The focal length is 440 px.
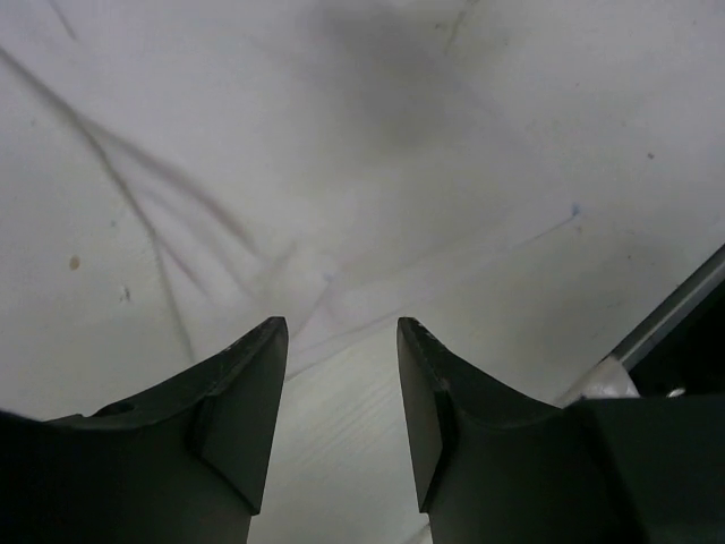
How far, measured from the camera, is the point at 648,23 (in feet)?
1.09

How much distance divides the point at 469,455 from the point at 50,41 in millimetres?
268

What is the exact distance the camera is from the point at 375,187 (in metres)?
0.25

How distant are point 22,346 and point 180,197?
0.320 feet

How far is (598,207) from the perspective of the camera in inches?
11.62

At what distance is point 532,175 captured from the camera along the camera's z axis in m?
0.28

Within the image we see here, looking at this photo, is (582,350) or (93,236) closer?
(93,236)

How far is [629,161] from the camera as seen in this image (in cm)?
30.8

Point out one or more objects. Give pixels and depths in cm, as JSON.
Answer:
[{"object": "metal rail", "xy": [668, 312], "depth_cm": 29.5}]

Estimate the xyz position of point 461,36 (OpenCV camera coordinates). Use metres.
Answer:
(0.070, -0.157, 0.284)

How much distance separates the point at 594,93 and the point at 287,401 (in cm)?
29.3

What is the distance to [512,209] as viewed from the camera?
0.28m

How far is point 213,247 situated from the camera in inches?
8.81

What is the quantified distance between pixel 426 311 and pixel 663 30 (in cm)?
30.0

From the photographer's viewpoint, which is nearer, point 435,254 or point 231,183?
point 231,183

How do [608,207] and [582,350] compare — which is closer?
[582,350]

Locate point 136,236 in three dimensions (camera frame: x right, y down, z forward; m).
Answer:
(-0.106, -0.021, 0.215)

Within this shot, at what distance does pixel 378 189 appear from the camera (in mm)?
253
